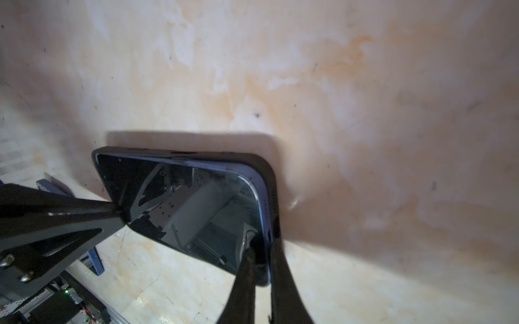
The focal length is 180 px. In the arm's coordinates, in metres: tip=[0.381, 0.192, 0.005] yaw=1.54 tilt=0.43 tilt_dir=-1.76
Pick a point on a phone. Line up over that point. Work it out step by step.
Phone: at (197, 200)
Where the gripper would land: (269, 244)
Offset right in the picture ≈ -0.041 m
Offset up in the picture ≈ 0.022 m
Picture right, in the arm's axes = (cos(yaw), sin(yaw)) = (cos(1.54), sin(1.54)) = (0.031, 1.000)
Picture up, in the arm's axes = (-sin(yaw), cos(yaw)) = (-1.000, 0.031)
Move = offset right × picture right + offset up × picture up = -0.041 × (0.031, 1.000) + 0.022 × (-1.000, 0.031) = (-0.023, -0.040) m
Target = tip + move = (0.381, 0.192) + (-0.023, -0.040) = (0.358, 0.152) m
Length of the move = √((-0.023)² + (-0.040)²) = 0.046 m
Lined up before moving (within 0.02 m)? 0.046 ≥ 0.02, so no
